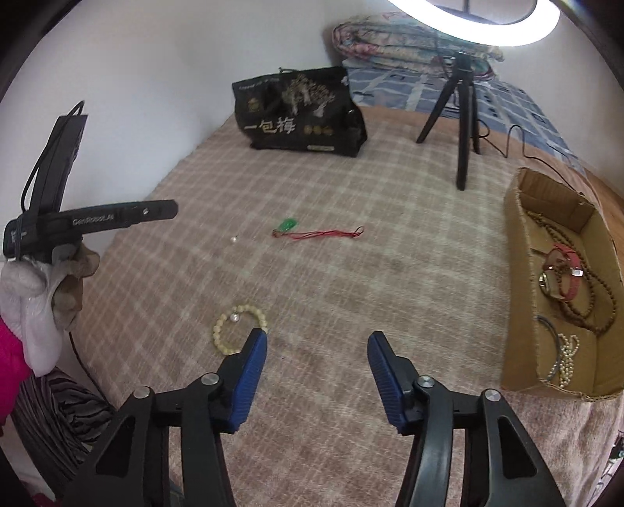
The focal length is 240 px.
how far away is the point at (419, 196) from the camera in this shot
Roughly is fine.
28 centimeters
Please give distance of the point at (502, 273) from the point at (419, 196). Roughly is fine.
14 centimeters
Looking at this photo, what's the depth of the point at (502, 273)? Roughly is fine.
20 centimeters
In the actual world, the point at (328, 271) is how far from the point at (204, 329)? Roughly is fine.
15 centimeters
